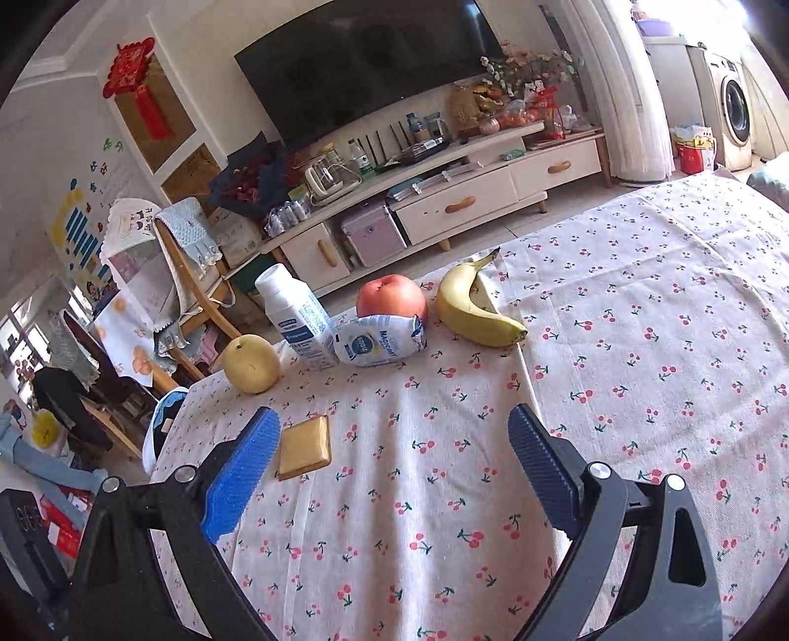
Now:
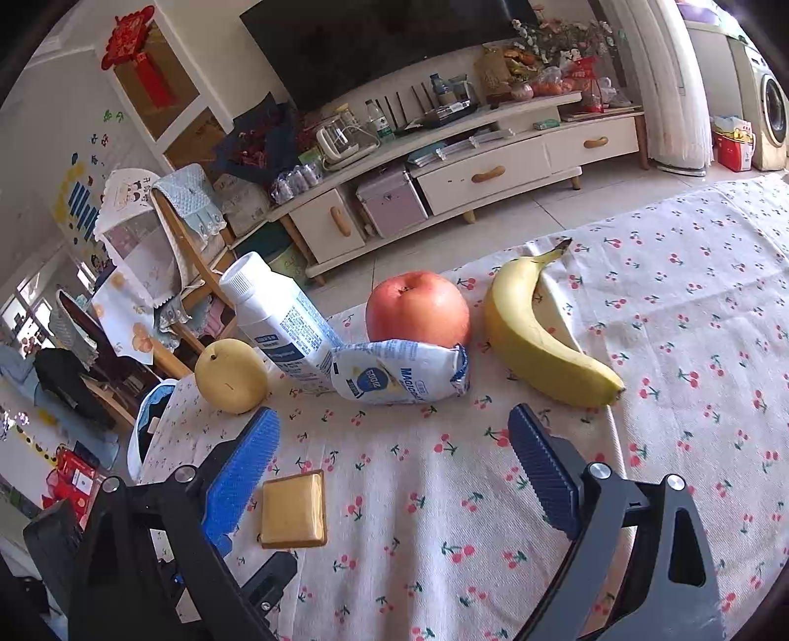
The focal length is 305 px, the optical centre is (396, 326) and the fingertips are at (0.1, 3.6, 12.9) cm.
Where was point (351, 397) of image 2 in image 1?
[347, 360]
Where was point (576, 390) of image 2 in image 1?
[494, 335]
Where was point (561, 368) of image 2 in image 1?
[483, 323]
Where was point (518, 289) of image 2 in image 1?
[458, 283]
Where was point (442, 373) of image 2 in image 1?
[406, 332]
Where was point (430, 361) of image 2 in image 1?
[398, 325]
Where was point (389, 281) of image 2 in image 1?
[371, 282]
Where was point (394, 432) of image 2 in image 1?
[377, 381]
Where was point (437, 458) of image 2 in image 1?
[406, 391]
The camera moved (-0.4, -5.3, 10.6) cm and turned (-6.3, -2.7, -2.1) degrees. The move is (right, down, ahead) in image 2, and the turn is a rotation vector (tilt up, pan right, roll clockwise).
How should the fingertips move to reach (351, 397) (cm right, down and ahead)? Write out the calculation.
Match in image 1: (347, 360)
Lens distortion: small
Without the rotation = (347, 360) rotated by (6.3, 2.7, 2.1) degrees = (361, 325)
Shift in y = 325 - 397 = -72 px
Pixels from centre = 325 - 326 = -1 px
Depth = (focal length * move down - pixels from centre * move ahead) / shift = (305 * (-5.3) - (-1) * 10.6) / (-72) = (-1616.5 - (-10.6)) / (-72) = -1605.9 / (-72) = 22.3 cm
Right of the camera = (x - centre x) * depth / focal length = (351 - 396) * 22.3 / 305 = -3.3 cm
Down from the camera = (y - centre y) * depth / focal length = (397 - 326) * 22.3 / 305 = 5.2 cm
From the fingertips = (right, down, depth) - fingertips = (-3.3, 5.2, 22.3) - (0.1, 3.6, 12.9) = (-3.4, 1.6, 9.4) cm
If I closed now, would that point be between the fingertips? no
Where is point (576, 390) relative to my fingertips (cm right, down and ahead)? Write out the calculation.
Match in image 1: (494, 335)
Lens distortion: too large to triangulate
Estimated depth: about 14.8 cm
Right of the camera: about 10.2 cm
Down from the camera: about 3.6 cm
From the fingertips = (right, down, depth) - fingertips = (10.2, 3.6, 14.8) - (0.1, 3.6, 12.9) = (10.1, 0.0, 1.9) cm
If I closed now, would that point be between the fingertips? no
